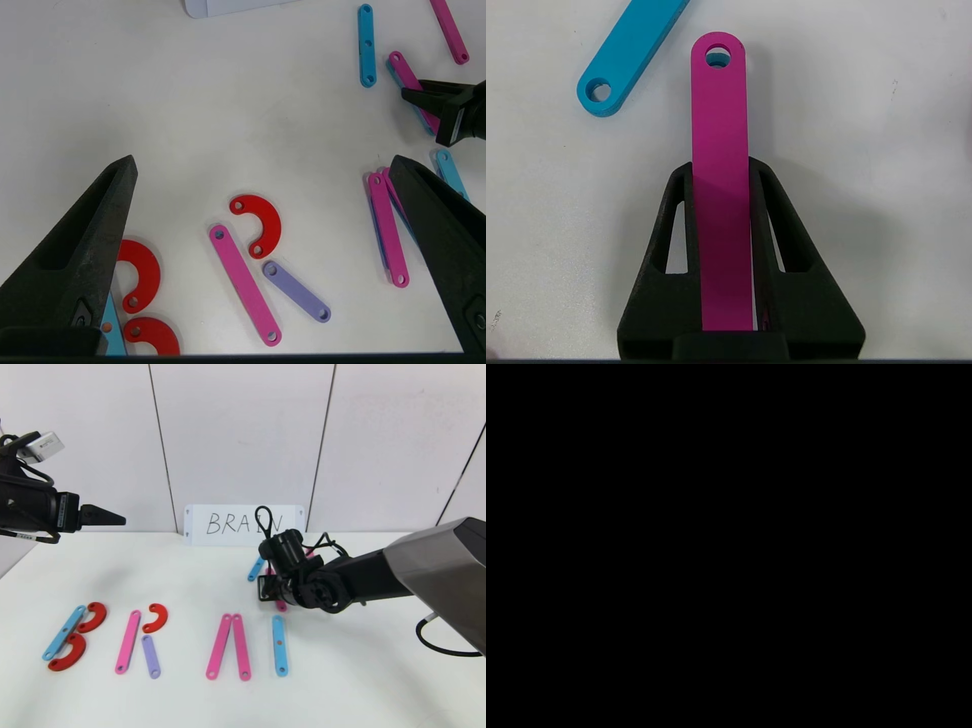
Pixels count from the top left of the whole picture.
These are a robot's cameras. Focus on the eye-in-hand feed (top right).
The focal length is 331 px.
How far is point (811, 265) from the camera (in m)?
0.084
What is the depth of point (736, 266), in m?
0.114
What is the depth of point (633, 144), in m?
0.133
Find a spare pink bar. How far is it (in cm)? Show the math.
Location: (718, 111)
Opposite edges: (692, 182), (749, 180)
Size in pixels = √((749 - 692)² + (182 - 180)²) = 57 px
Physical size ≈ 2.0 cm
Distance from the camera = focal length · physical size / size in pixels = 331 · 2.0 / 57 = 11.6 cm
